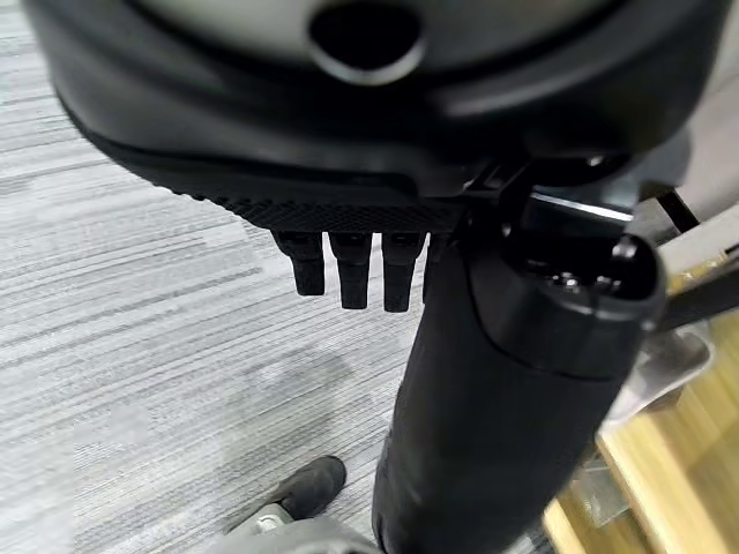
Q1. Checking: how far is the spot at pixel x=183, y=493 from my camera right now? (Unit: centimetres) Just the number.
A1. 48.0

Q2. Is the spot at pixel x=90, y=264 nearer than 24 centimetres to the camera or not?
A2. no

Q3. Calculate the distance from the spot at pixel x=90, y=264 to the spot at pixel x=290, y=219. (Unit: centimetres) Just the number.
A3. 62.6

